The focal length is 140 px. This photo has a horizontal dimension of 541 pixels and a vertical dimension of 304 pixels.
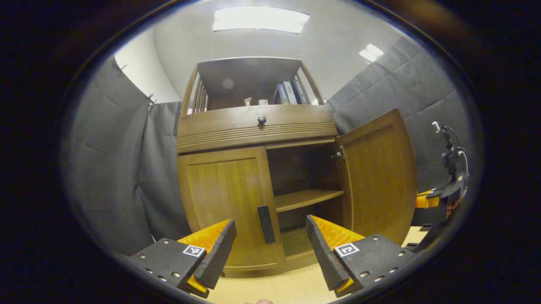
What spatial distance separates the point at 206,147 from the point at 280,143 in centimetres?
15.1

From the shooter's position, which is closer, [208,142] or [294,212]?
[208,142]

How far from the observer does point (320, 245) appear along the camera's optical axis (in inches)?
2.88

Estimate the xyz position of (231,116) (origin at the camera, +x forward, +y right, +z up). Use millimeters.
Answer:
(268, -80, 89)

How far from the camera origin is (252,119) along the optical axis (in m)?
0.277

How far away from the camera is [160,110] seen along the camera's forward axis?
0.559 metres

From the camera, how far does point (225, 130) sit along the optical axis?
0.258 m

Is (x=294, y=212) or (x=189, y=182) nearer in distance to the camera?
(x=189, y=182)

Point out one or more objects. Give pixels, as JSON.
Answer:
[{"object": "white ceiling", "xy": [329, 46]}, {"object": "rectangular light panel", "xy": [260, 19]}]

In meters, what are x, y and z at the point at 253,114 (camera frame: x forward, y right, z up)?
(0.281, -0.035, 0.096)

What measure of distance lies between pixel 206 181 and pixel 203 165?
0.033 meters

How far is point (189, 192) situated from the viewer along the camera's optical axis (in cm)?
20.7

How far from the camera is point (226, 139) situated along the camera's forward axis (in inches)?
9.99

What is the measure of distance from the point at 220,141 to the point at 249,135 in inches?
2.31

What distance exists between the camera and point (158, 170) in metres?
0.504

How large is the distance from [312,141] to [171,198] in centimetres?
67.2

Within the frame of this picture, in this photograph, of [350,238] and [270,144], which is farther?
[270,144]

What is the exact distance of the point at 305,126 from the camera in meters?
0.298
